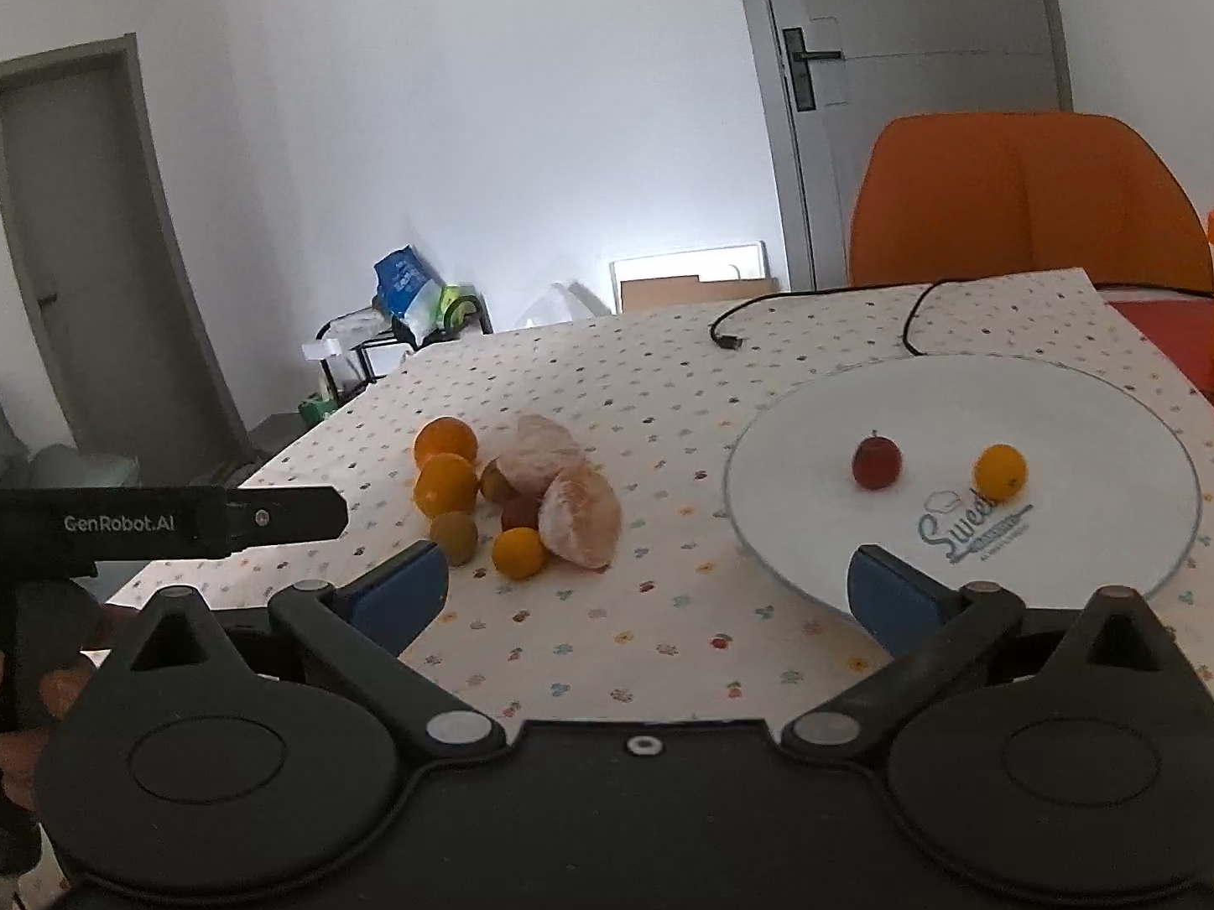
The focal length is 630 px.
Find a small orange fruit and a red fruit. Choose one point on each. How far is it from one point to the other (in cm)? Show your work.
Small orange fruit: pixel (517, 553), depth ≈ 28.1 cm
Red fruit: pixel (876, 466), depth ≈ 28.0 cm
Offset in the image plane ≈ 17.2 cm
Depth offset = 28.1 - 28.0 = 0.1 cm
Total distance = sqrt(offset in the image plane^2 + depth offset^2) = sqrt(17.2^2 + 0.1^2) = 17.2 cm
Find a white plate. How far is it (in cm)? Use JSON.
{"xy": [1109, 504], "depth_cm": 21.7}
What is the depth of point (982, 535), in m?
0.24
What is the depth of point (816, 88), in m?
1.50
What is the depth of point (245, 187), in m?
2.12
